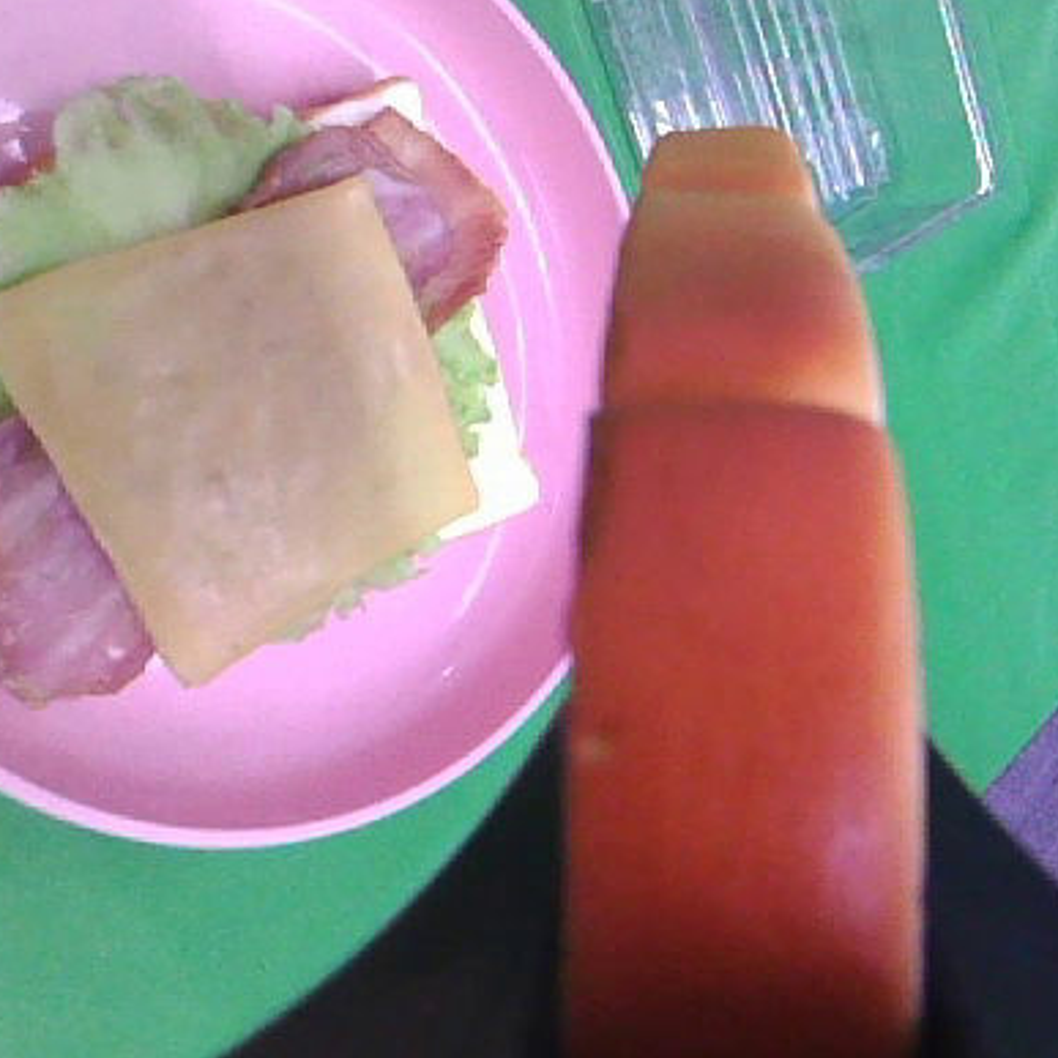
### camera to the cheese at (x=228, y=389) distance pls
10.6 inches

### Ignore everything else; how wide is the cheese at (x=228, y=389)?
3.2 inches

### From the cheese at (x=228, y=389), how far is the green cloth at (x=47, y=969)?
4.8 inches

